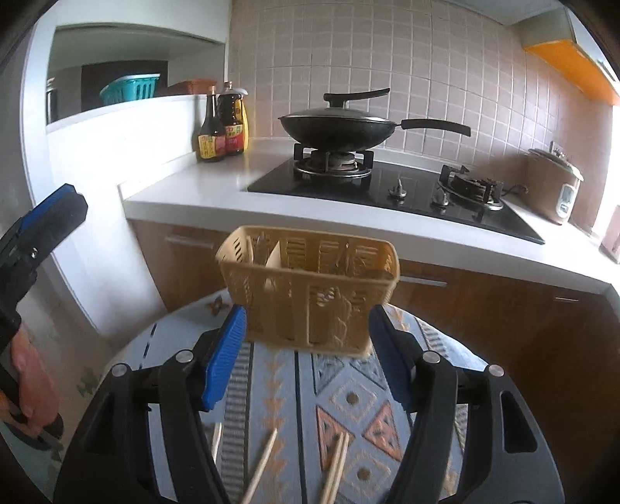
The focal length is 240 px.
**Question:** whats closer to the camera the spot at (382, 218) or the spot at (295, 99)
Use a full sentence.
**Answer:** Between the spot at (382, 218) and the spot at (295, 99), the one closer to the camera is the spot at (382, 218).

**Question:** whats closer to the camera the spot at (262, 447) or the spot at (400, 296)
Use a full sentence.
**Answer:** Between the spot at (262, 447) and the spot at (400, 296), the one closer to the camera is the spot at (262, 447).

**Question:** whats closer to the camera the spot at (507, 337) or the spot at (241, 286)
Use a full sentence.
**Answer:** Between the spot at (507, 337) and the spot at (241, 286), the one closer to the camera is the spot at (241, 286).

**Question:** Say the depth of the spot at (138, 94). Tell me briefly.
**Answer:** The spot at (138, 94) sits 47.1 cm from the camera.

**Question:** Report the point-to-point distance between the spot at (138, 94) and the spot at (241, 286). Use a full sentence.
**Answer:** The spot at (138, 94) and the spot at (241, 286) sit about 74.6 cm from each other.

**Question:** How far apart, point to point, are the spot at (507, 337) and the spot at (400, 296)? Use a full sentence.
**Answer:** The distance of the spot at (507, 337) from the spot at (400, 296) is about 39.3 cm.

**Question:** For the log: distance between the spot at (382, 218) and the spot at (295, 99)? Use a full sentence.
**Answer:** The direct distance between the spot at (382, 218) and the spot at (295, 99) works out to 66.7 cm.

